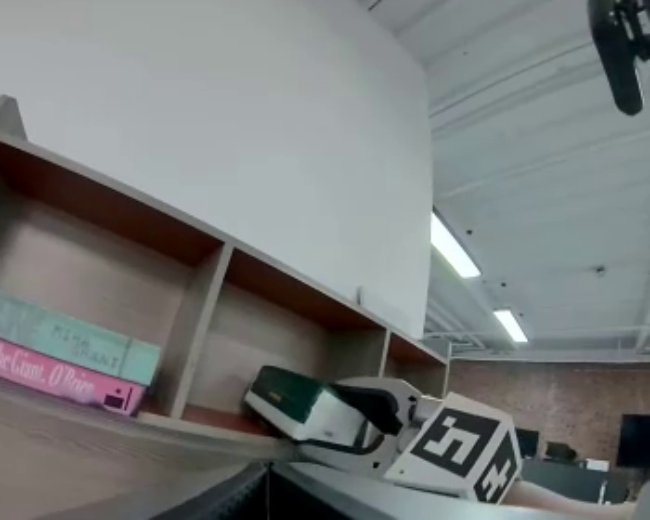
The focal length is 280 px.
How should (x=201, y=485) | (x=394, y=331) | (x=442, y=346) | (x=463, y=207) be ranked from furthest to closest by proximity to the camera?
(x=463, y=207), (x=442, y=346), (x=394, y=331), (x=201, y=485)

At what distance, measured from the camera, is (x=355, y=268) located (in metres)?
0.655

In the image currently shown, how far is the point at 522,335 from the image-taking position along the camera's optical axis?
3.500 metres

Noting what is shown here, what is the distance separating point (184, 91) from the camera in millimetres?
470

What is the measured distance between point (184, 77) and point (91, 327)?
524 mm

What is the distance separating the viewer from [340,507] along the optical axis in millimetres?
59

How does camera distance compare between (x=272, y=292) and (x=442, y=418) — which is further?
(x=272, y=292)

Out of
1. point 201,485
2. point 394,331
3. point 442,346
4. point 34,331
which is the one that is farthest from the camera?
point 442,346

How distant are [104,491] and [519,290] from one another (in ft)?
13.808

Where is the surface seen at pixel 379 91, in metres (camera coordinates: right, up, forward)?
(0.208, 0.604, 0.995)

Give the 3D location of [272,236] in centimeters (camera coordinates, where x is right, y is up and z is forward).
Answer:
(-9.6, 4.5, 51.8)

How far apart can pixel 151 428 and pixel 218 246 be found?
0.879 feet

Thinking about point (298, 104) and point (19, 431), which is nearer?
point (19, 431)

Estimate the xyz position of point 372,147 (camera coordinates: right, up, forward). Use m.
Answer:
(0.142, 0.329, 0.840)

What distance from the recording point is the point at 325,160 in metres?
0.679

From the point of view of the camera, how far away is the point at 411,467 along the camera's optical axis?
165mm

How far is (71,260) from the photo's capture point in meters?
0.281

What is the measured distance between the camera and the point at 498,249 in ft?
9.276

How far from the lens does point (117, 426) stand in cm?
25.8

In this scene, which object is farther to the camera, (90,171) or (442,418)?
(90,171)

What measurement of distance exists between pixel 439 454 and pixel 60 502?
0.457 meters

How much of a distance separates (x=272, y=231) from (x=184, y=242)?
0.212 m

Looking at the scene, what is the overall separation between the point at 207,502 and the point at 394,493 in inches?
2.32
